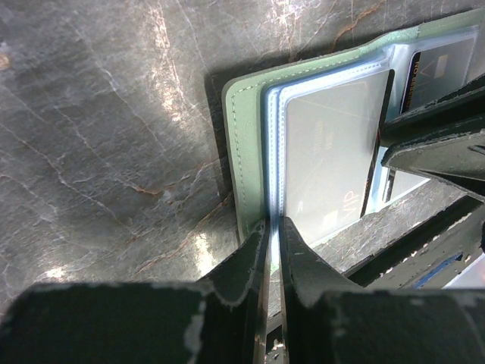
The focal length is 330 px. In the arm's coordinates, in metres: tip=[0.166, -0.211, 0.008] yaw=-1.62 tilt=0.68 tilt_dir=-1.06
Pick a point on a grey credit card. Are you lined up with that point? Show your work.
Grey credit card: pixel (336, 114)
Where the gripper would land, going straight down: (267, 218)
Gap right in the picture: about 0.026 m
Gap up in the picture: about 0.048 m
Picture right, in the arm's axes = (cos(yaw), sin(yaw)) = (cos(-1.62), sin(-1.62)) = (-0.049, -0.999)
Picture up, in the arm's axes = (-sin(yaw), cos(yaw)) = (0.999, -0.049)
Move = gap right * picture right + gap up * picture up = 0.026 * (-0.049, -0.999) + 0.048 * (0.999, -0.049) = (0.047, -0.028) m
Target = tip + move = (0.166, -0.211) + (0.047, -0.028) = (0.213, -0.239) m
Length of the move = sqrt(0.047^2 + (-0.028)^2) = 0.055 m
Lined up (within 0.02 m)? 0.055 >= 0.02, so no
